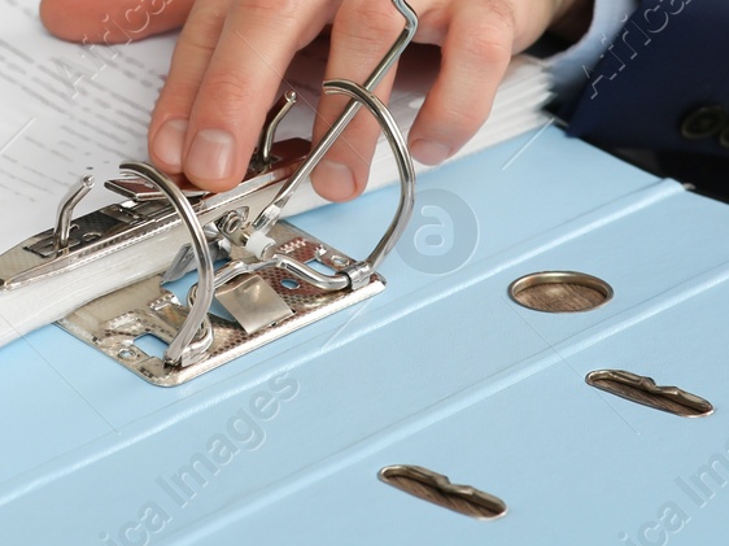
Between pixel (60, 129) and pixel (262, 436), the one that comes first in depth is pixel (262, 436).
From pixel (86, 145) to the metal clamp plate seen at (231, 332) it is 8 cm.
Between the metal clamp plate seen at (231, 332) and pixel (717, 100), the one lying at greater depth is pixel (717, 100).
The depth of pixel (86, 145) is 73 cm.
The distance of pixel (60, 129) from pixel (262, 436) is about 13 cm.
